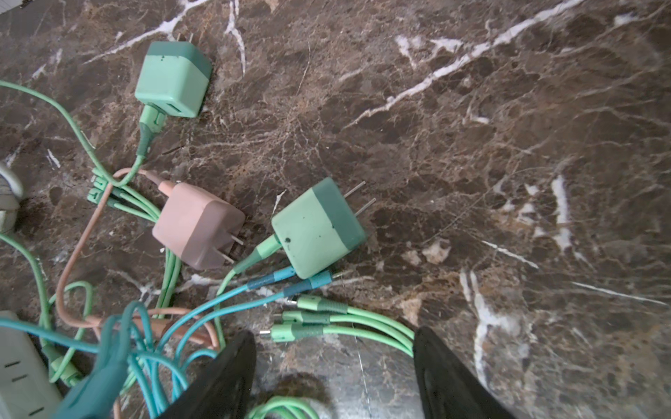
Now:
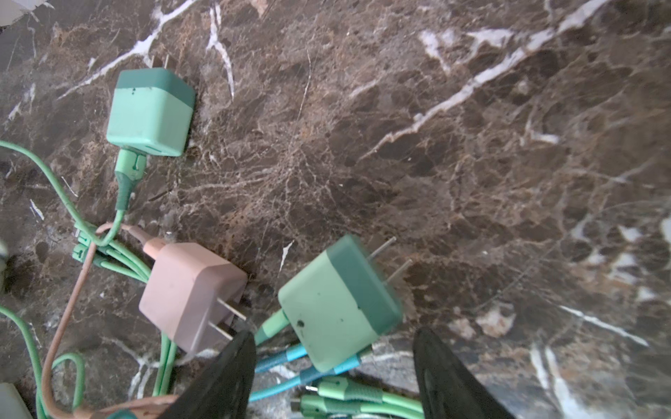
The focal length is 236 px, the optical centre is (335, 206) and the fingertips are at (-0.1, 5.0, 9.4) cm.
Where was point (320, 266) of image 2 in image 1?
[307, 197]
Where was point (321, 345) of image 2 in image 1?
[302, 255]
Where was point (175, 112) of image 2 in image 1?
[195, 80]
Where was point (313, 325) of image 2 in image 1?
[297, 241]
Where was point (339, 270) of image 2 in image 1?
[321, 200]
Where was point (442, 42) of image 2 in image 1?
[412, 45]
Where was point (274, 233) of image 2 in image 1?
[270, 183]
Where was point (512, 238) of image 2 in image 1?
[452, 191]
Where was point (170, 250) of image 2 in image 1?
[182, 186]
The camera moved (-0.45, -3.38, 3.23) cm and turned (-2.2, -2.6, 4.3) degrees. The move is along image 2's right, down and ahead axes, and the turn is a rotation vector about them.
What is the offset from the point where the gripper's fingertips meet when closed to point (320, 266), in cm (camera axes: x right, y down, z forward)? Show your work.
Same point in image 1: (307, 197)
Lens distortion: small
Corrected for the turn = (307, 197) rotated by (2.2, 2.6, -4.3) degrees = (317, 190)
Parallax in y = 190 − 266 = -76 px
Pixels from centre = 190 − 206 = -16 px
Depth = (focal length × move down − pixels from centre × move ahead) ÷ parallax = (236 × (-3.38) − (-16) × 3.23) ÷ (-76) = (-797.68 − (-51.68)) ÷ (-76) = -746 ÷ (-76) = 9.8 cm
Right of the camera = (x − centre x) × depth ÷ focal length = (320 − 335) × 9.8 ÷ 236 = -0.6 cm
Down from the camera = (y − centre y) × depth ÷ focal length = (266 − 206) × 9.8 ÷ 236 = 2.5 cm
From the fingertips = (right, down, depth) − fingertips = (-0.6, 2.5, 9.8) − (-0.1, 5.0, 9.4) = (-0.5, -2.5, 0.4) cm
Between the fingers? no
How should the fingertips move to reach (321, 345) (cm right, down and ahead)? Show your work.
Same point in image 1: (302, 255)
Lens distortion: small
Corrected for the turn = (302, 255) rotated by (2.2, 2.6, -4.3) degrees = (316, 247)
Parallax in y = 247 − 345 = -98 px
Pixels from centre = 247 − 206 = 41 px
Depth = (focal length × move down − pixels from centre × move ahead) ÷ parallax = (236 × (-3.38) − 41 × 3.23) ÷ (-98) = (-797.68 − 132.43) ÷ (-98) = -930.11 ÷ (-98) = 9.5 cm
Right of the camera ≈ -0.6 cm
Down from the camera ≈ 5.2 cm
From the fingertips = (right, down, depth) − fingertips = (-0.6, 5.2, 9.5) − (-0.1, 5.0, 9.4) = (-0.5, 0.2, 0.1) cm
Between the fingers? yes
